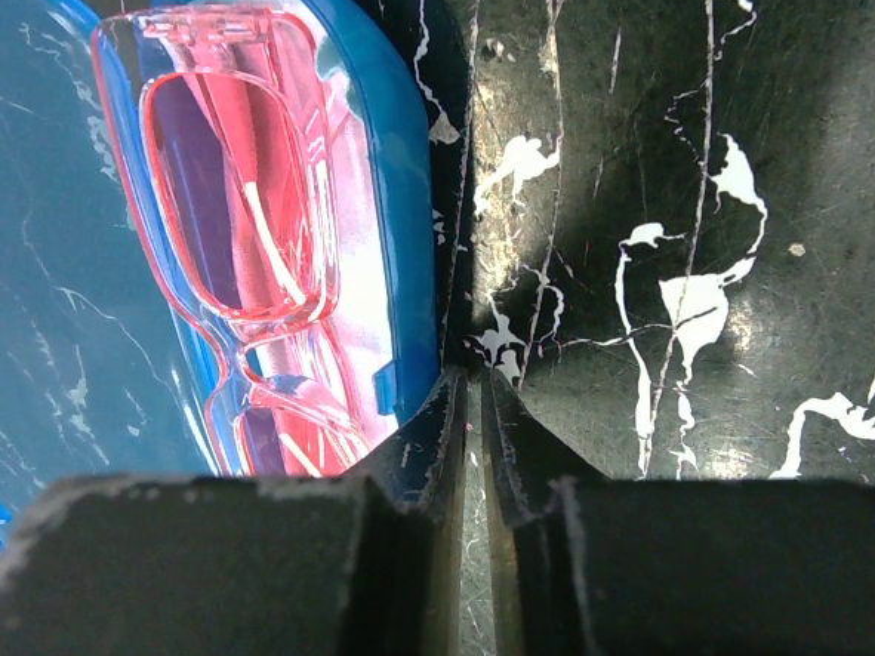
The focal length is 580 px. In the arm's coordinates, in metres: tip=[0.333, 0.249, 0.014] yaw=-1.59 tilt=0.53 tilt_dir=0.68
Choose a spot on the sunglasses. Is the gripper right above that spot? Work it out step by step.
Sunglasses: pixel (222, 200)
Going straight down, the gripper lands at: (478, 376)
Gap right in the picture ≈ -0.042 m
Gap up in the picture ≈ 0.052 m
Picture right, in the arm's axes = (cos(yaw), sin(yaw)) = (cos(-1.59), sin(-1.59)) = (-0.019, -1.000)
Picture up, in the arm's axes = (-sin(yaw), cos(yaw)) = (1.000, -0.019)
Move = gap right × picture right + gap up × picture up = -0.042 × (-0.019, -1.000) + 0.052 × (1.000, -0.019) = (0.053, 0.041) m
New position = tip + move = (0.333, 0.249) + (0.053, 0.041) = (0.386, 0.290) m
Length of the move = √(0.053² + 0.041²) = 0.067 m
Lined up (within 0.02 m)? 0.067 ≥ 0.02, so no
